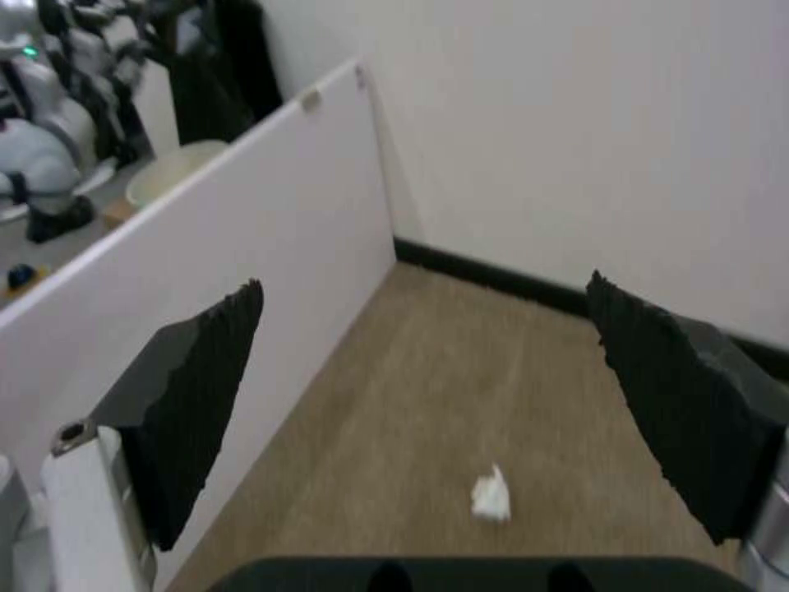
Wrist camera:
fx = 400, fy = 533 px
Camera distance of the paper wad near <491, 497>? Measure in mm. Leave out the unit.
615
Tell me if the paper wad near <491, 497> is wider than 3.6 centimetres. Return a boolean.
true
